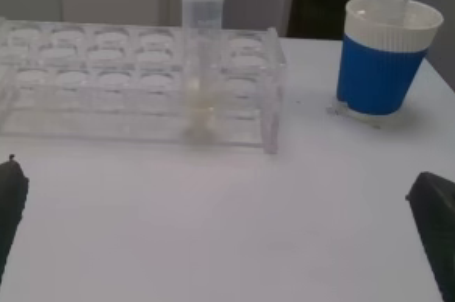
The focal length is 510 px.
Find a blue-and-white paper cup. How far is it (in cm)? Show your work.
Pixel: (385, 47)
Endpoints: (341, 52), (421, 61)
Size in pixels = √((421 − 341)² + (61 − 52)²) = 81 px
Physical size ≈ 6.6 cm
Distance = focal length × physical size / size in pixels = 510 × 6.6 / 81 = 41.6 cm
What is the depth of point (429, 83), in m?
0.520
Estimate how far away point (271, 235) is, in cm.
33.8
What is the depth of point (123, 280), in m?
0.305
